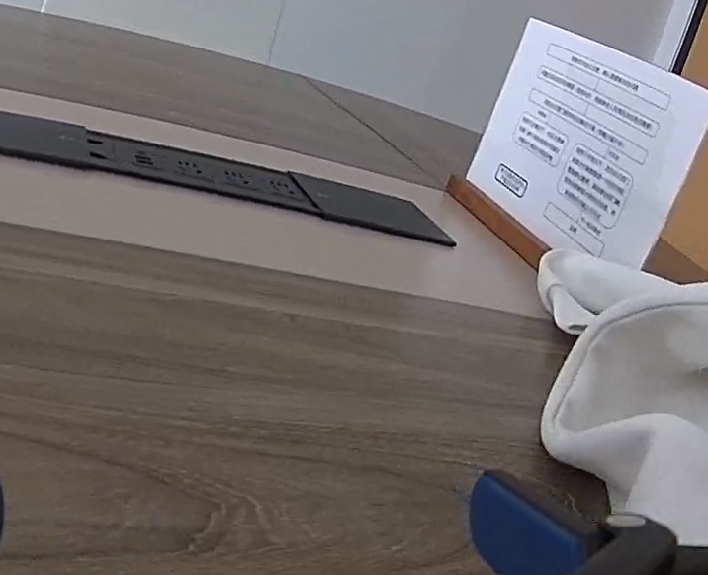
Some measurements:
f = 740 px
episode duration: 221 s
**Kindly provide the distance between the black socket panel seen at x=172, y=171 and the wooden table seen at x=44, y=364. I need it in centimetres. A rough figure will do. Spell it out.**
Twenty-six centimetres

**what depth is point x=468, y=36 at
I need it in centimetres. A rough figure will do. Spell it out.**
Two hundred seventy-six centimetres

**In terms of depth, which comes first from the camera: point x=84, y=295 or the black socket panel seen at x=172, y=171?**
Point x=84, y=295

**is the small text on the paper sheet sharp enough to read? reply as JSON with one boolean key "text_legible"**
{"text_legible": false}

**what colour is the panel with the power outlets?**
The outlet panel is black.

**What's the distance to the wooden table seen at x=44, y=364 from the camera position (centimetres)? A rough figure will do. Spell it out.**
Twenty-six centimetres

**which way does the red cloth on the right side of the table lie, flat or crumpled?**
The cloth is white, not red, and it's crumpled.

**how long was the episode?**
The episode lasted 221 s.

